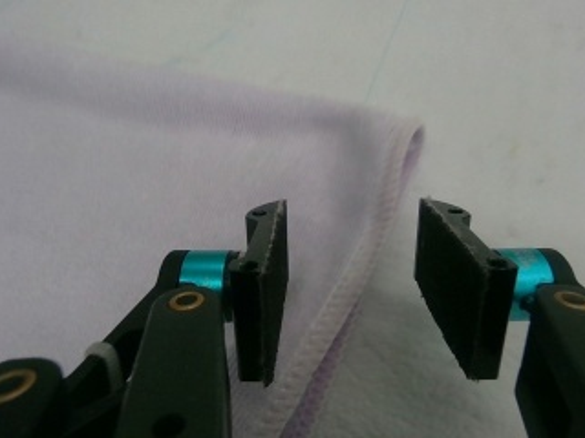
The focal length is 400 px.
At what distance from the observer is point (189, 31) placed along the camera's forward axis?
17.9cm

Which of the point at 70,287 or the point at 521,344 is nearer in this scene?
the point at 521,344

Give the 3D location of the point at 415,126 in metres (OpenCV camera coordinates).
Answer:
(0.041, -0.031, 0.131)

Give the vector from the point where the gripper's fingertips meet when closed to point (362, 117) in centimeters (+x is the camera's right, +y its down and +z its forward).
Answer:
(0.8, -3.8, 1.1)

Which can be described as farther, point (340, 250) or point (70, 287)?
point (70, 287)

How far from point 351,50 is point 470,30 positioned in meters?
0.05

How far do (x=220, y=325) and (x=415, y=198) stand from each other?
0.08 meters

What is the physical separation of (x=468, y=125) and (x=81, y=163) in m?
0.14

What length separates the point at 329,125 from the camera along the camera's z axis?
128 millimetres

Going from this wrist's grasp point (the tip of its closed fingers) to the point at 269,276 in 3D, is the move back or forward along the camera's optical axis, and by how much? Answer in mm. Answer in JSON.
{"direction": "back", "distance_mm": 38}

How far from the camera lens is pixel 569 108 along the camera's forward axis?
13.2cm

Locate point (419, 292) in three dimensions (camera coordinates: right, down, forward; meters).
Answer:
(0.036, 0.021, 0.110)

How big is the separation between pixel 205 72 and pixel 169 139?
0.04 m

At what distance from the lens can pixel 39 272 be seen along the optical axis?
0.436 feet

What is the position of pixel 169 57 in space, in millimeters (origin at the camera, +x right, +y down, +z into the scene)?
(-53, -70, 173)

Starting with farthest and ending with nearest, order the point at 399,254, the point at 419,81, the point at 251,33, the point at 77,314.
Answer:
1. the point at 251,33
2. the point at 419,81
3. the point at 77,314
4. the point at 399,254

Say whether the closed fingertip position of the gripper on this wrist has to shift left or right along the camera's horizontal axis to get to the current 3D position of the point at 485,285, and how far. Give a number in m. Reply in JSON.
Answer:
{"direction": "right", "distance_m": 0.018}

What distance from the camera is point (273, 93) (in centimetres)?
15.0

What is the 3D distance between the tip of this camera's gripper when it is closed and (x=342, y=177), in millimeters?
18

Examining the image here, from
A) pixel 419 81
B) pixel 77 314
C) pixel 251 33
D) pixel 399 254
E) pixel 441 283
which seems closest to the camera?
pixel 441 283

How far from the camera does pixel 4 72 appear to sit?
0.18m

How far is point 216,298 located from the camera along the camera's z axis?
0.222ft

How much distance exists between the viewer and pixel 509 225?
11.6cm

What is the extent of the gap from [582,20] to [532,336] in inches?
5.84

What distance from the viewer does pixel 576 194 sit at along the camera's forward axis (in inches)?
4.62

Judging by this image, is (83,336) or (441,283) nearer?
(441,283)

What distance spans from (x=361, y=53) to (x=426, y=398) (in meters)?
0.13
